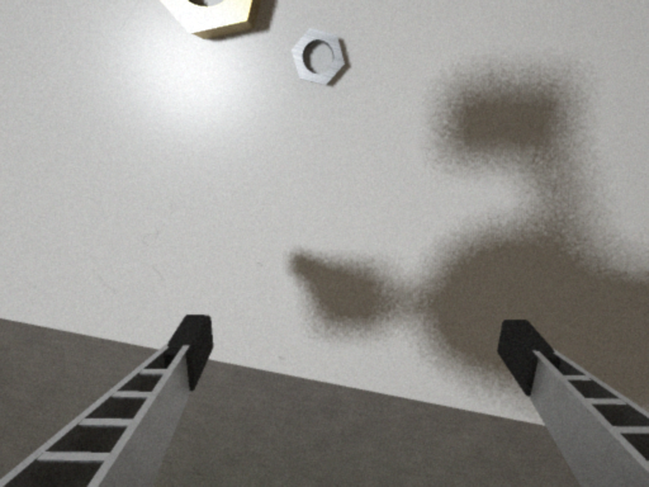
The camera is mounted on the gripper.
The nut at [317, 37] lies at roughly 16.8 centimeters from the camera.
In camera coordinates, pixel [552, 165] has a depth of 19.8 centimeters.
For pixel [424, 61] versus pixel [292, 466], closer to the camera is pixel [424, 61].
